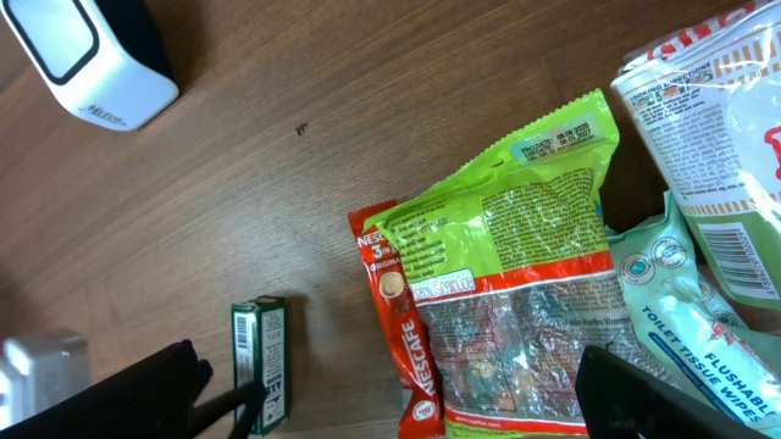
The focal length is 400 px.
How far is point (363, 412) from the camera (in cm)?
28.0
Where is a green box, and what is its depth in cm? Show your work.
Position in the image: (259, 316)
Edge pixels: (234, 367), (286, 366)
Size in pixels = √((286 − 234)² + (367 − 366)²) = 52 px
True size ≈ 3.8 cm
Depth = focal length × true size / size in pixels = 400 × 3.8 / 52 = 29.2 cm
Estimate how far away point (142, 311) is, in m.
0.38
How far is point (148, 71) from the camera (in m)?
0.32
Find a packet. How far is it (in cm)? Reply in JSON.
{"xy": [421, 392], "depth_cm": 24.5}
